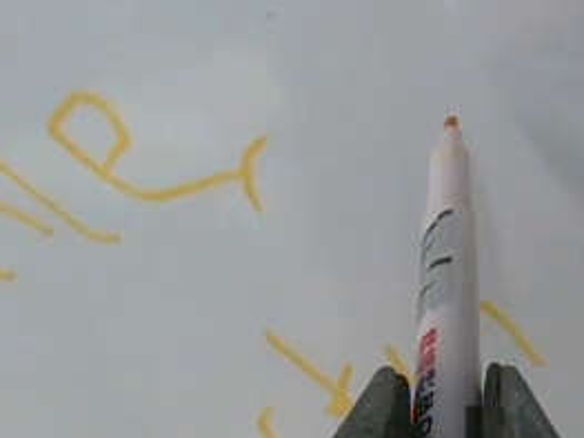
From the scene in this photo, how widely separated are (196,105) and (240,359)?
0.080 metres

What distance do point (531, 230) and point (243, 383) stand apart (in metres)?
0.099

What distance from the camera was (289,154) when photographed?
0.821 ft

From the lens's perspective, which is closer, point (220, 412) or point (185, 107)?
point (185, 107)

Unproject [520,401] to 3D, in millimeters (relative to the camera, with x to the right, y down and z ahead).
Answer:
(29, 23, 120)

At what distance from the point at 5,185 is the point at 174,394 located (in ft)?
0.257

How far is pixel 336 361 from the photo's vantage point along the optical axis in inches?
11.13

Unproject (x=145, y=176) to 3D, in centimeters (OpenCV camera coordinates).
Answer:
(-3.6, -1.1, 25.9)

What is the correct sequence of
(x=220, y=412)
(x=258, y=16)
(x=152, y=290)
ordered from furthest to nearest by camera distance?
(x=220, y=412)
(x=152, y=290)
(x=258, y=16)

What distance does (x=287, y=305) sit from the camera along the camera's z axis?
27.5 cm

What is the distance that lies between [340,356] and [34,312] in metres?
0.087

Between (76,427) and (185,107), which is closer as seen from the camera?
(185,107)

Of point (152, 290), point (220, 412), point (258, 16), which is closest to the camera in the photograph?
point (258, 16)

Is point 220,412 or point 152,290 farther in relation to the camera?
point 220,412

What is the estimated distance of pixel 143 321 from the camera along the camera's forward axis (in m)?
0.284

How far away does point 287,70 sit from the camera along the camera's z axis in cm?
23.8

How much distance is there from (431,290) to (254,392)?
0.472 ft

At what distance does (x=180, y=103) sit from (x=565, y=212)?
0.102 metres

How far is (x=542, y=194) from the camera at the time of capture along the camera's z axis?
246 mm

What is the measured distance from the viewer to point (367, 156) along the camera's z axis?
0.247 meters

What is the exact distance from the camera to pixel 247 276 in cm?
27.1

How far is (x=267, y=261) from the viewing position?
10.54 inches

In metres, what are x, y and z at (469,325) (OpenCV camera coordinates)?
(0.028, 0.017, 0.149)
